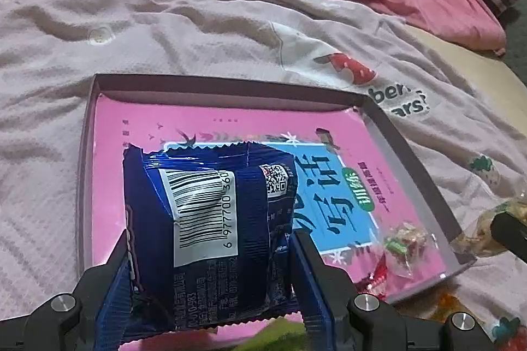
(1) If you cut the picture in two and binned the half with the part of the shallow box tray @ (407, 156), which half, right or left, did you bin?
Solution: Right
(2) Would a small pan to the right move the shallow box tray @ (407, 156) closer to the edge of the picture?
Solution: No
